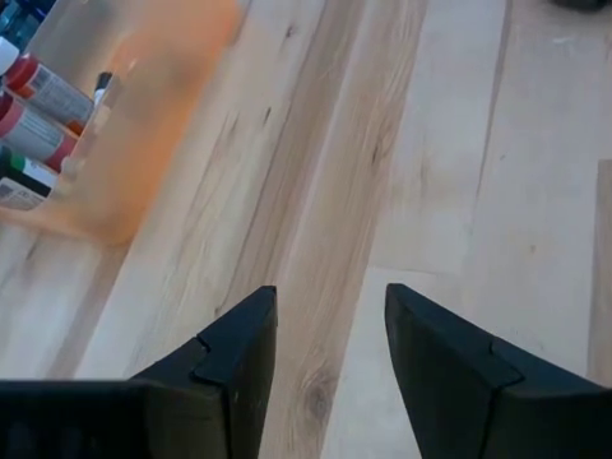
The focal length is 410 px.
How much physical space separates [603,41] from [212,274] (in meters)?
0.224

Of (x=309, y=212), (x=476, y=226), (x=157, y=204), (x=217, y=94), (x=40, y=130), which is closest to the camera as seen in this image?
(x=476, y=226)

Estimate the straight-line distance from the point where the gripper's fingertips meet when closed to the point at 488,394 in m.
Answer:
0.055

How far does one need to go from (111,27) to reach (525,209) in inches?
17.47

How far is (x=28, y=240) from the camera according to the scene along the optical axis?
353 millimetres

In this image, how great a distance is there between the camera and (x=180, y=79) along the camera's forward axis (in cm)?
30.5

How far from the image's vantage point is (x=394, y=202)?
0.203 m

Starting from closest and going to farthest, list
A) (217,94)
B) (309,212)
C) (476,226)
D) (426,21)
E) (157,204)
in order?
(476,226) → (309,212) → (426,21) → (157,204) → (217,94)

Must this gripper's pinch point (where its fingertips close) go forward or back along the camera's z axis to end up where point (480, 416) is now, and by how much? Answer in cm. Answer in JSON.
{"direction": "back", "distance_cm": 4.9}

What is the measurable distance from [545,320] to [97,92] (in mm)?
388

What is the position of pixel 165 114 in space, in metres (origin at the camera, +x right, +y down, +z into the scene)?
(-0.102, -0.084, 0.297)

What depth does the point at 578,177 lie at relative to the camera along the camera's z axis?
0.551 feet

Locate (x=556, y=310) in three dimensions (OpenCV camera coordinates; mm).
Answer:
(92, 30, 152)

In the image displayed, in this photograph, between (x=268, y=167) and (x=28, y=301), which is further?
(x=28, y=301)

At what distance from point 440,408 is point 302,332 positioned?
0.126m

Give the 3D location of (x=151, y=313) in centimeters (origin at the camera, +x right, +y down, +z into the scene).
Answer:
(-9.4, 5.1, 24.7)

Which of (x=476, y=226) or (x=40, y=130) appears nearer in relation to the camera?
(x=476, y=226)

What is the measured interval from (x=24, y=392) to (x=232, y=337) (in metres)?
0.042

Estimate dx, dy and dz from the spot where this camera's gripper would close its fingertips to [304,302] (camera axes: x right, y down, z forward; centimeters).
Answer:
(-0.8, 1.6, 9.2)

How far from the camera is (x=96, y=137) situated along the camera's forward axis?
0.251 metres

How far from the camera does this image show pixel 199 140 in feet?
0.980

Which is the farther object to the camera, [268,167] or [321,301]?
[268,167]

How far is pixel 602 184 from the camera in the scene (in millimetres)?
163

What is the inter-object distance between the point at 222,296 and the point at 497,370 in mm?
182

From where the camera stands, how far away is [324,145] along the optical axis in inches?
9.42

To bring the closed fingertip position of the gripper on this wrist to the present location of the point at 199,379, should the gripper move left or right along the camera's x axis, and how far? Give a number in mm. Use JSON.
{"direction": "left", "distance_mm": 23}

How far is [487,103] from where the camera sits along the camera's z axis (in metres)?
0.202
